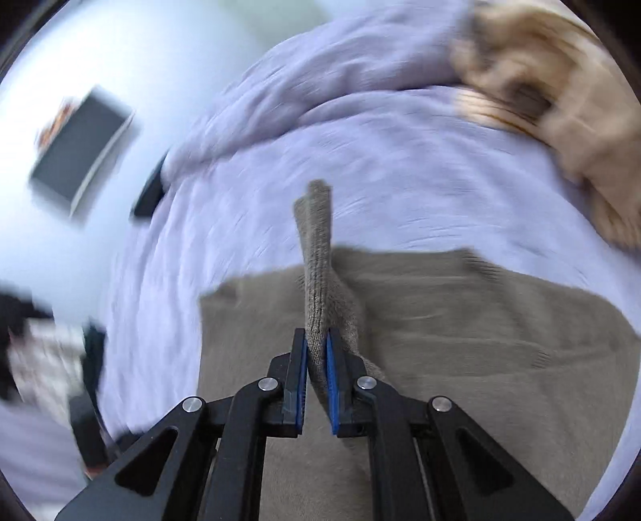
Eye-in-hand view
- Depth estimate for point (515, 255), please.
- 14.4 cm
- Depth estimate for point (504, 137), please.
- 17.3 cm
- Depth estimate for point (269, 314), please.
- 21.5 cm
